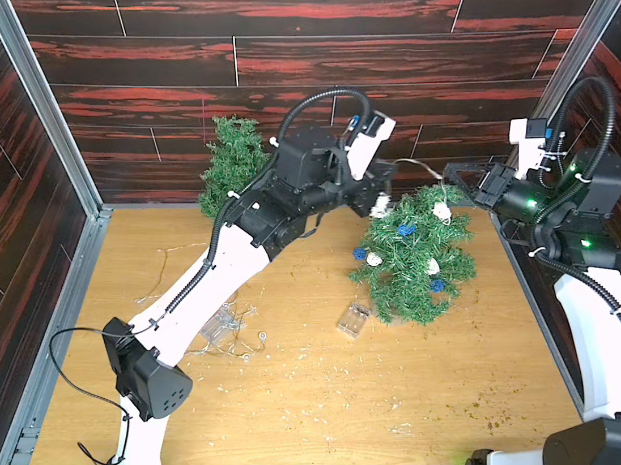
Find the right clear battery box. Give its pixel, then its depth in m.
(354, 316), 0.984 m
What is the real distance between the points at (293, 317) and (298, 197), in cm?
51.5
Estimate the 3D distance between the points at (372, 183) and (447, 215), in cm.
21.4
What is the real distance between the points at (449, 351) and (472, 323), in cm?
9.7
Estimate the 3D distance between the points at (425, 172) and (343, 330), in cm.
45.0
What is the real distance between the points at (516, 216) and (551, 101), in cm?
54.5
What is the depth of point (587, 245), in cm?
51.3
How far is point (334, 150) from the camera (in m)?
0.509
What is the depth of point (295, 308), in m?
1.010
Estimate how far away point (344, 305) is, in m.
1.010
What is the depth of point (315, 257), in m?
1.108
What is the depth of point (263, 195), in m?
0.554
